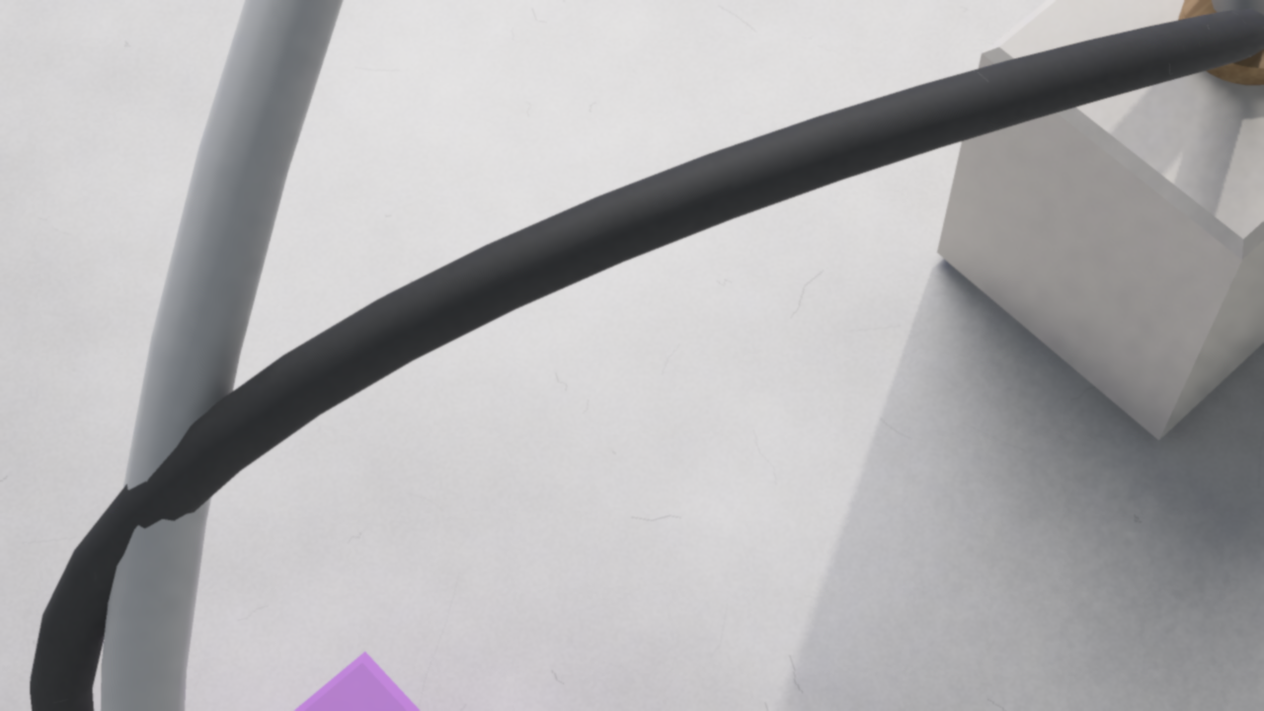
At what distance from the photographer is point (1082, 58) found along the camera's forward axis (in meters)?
0.27

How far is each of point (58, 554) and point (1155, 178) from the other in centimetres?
21.3

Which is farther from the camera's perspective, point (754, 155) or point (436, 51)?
point (436, 51)

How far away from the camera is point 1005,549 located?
16.01 inches

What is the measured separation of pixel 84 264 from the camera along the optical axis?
43.8 centimetres

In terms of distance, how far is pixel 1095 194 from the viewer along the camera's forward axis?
1.243 ft

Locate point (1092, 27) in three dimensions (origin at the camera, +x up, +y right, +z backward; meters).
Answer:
(0.058, 0.081, -0.379)

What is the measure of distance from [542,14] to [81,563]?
9.48 inches

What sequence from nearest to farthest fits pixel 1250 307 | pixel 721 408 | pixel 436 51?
pixel 1250 307 → pixel 721 408 → pixel 436 51

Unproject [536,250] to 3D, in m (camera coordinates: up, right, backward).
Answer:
(0.012, -0.010, -0.237)

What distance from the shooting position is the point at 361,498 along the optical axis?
0.41 meters

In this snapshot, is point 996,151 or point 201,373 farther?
point 996,151

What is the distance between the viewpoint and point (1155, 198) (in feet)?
1.20

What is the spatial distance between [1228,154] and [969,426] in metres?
0.08

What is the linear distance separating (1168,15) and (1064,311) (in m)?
0.06

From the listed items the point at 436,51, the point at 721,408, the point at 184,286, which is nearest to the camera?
the point at 184,286

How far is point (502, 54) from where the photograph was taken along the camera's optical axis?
1.522 feet

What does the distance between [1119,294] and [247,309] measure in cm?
20.0

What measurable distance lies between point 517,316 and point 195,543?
0.606 feet

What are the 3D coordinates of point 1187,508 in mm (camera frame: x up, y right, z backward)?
(-29, 106, -411)

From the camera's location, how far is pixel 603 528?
0.41 meters

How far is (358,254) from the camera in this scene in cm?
43.9

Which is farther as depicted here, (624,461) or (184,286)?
(624,461)
